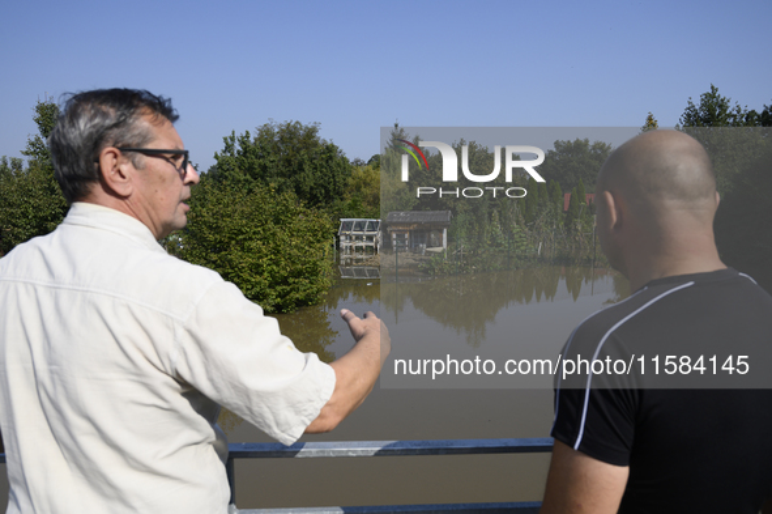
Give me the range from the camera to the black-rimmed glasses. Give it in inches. Approx. 44.4 inches.
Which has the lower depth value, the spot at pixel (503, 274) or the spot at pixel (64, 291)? The spot at pixel (64, 291).
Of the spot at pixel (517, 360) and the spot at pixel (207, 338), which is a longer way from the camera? The spot at pixel (517, 360).
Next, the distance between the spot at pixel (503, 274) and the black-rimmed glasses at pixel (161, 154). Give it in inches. Approx. 32.3 inches.
